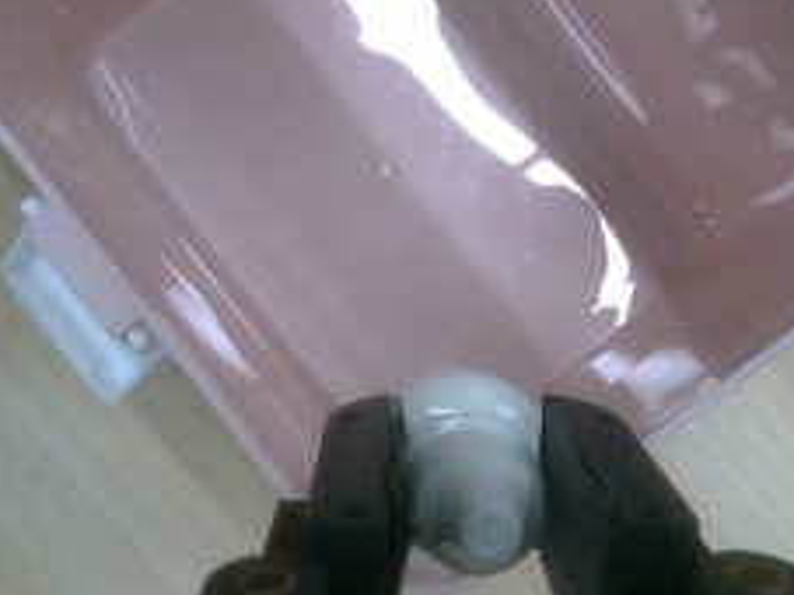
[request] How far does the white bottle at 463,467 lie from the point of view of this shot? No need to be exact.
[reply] ~4 in
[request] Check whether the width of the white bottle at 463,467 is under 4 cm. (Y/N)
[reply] Y
